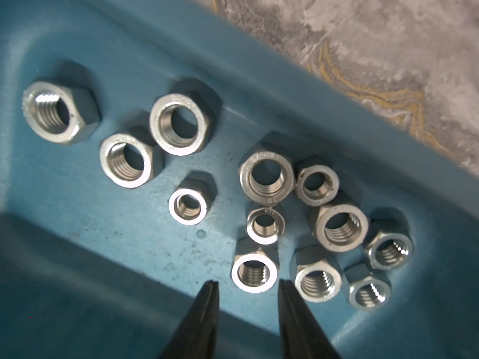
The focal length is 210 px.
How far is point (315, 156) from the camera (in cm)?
10.0
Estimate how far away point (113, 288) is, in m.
0.121
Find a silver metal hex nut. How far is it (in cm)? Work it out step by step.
Location: (179, 145)
Edges: (161, 147), (196, 104)
Span in pixels = sqrt((196 - 161)^2 + (147 - 104)^2) = 55 px
Actual span: about 2.4 cm
Distance from the camera = focal length * actual span / span in pixels = 210 * 2.4 / 55 = 9.2 cm
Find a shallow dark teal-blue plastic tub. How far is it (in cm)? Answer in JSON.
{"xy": [84, 272], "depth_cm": 12.0}
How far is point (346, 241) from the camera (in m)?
0.102
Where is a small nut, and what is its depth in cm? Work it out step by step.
Location: (255, 269)
Edges: (250, 292), (260, 245)
Span in pixels = sqrt((260 - 250)^2 + (292 - 245)^2) = 48 px
Actual span: about 2.5 cm
Distance from the camera = focal length * actual span / span in pixels = 210 * 2.5 / 48 = 10.9 cm
